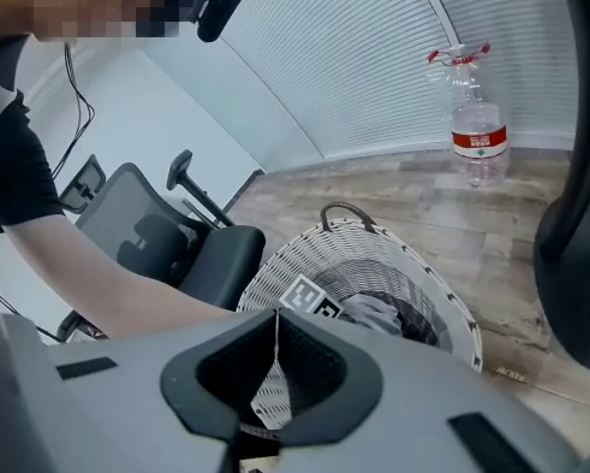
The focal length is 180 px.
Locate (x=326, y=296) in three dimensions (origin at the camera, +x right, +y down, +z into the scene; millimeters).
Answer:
(55, 106, 312)

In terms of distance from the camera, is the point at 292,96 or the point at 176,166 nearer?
the point at 176,166

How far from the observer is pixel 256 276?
1.518 feet

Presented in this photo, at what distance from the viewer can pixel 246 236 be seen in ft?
1.654

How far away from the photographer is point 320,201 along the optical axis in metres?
1.213

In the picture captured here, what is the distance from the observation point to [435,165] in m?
0.760

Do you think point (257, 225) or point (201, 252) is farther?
point (257, 225)

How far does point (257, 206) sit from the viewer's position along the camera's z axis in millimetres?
1870

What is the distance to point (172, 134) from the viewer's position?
173.6cm

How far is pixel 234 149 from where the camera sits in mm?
2204

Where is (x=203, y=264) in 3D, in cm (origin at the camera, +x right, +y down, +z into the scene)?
(-35.2, 11.2, 65.1)

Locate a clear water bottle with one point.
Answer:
[476, 134]

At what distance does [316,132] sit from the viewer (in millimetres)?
1260

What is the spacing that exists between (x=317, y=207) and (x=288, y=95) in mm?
821

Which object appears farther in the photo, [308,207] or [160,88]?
[160,88]

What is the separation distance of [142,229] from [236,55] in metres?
1.307

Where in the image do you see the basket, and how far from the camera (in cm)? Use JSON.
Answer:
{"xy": [293, 265], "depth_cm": 48.0}

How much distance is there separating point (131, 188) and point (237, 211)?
157.1 cm

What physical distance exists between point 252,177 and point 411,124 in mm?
2132
